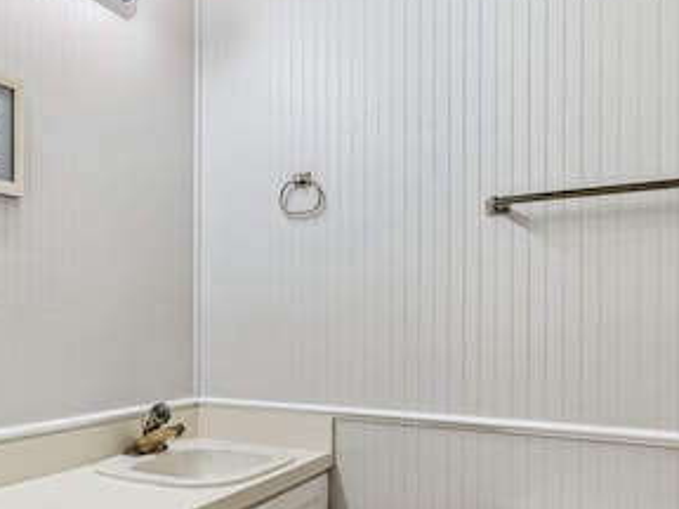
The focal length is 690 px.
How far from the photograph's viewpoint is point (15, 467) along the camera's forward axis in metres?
1.54

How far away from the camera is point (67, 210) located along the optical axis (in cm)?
180

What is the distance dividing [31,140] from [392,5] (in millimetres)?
1139

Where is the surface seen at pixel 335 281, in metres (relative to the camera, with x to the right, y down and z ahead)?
(-0.02, 0.09, 2.21)

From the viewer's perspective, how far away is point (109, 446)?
6.20ft

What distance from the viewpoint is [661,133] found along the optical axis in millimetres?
1941

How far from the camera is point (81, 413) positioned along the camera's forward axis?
181 centimetres

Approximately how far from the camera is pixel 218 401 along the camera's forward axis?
232cm

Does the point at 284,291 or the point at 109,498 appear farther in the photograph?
the point at 284,291

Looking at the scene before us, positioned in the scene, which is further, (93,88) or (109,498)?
(93,88)

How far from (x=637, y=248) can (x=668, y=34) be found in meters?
0.52

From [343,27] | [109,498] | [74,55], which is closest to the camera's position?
[109,498]

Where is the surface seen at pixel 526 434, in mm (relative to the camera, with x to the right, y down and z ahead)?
(477, 486, 1978)

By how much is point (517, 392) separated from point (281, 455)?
26.6 inches

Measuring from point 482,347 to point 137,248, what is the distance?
3.41 ft

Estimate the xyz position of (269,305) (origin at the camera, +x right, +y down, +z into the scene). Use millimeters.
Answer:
(-236, 168, 2285)

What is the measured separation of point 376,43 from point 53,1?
3.14 feet

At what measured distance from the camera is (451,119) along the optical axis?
213cm

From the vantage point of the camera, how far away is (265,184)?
2326 millimetres

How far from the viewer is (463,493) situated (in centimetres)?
202

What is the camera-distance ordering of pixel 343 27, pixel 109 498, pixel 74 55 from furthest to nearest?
pixel 343 27
pixel 74 55
pixel 109 498

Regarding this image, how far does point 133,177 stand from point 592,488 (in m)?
1.52
